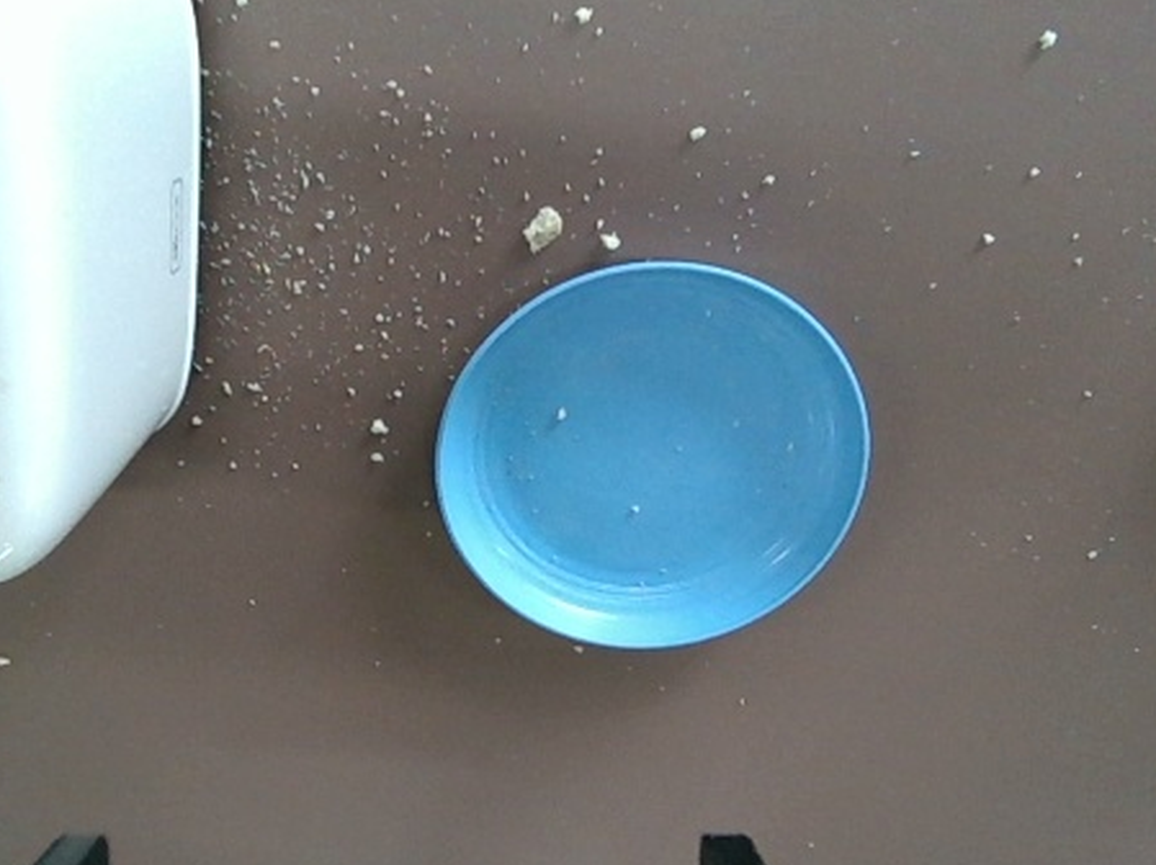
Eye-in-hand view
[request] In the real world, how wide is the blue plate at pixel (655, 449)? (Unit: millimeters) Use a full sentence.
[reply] The real-world width of the blue plate at pixel (655, 449) is close to 195 mm.
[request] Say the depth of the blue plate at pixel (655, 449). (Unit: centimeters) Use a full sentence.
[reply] The blue plate at pixel (655, 449) sits 47.5 cm from the camera.
